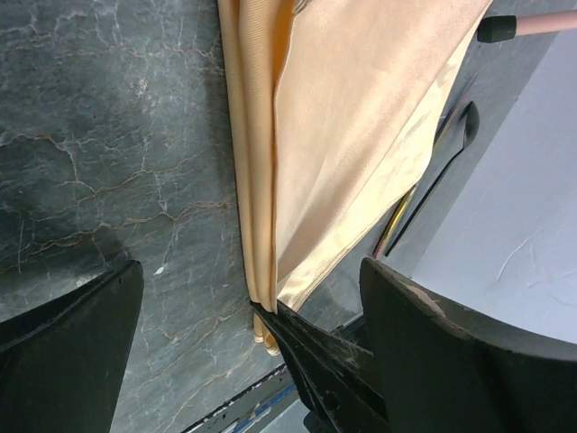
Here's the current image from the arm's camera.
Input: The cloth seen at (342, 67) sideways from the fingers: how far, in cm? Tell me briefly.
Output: Roughly 4.6 cm right.
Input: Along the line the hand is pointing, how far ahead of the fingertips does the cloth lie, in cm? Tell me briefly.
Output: Still 9.8 cm.
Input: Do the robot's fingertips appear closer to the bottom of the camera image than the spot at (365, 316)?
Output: No.
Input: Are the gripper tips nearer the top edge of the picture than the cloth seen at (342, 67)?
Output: No.
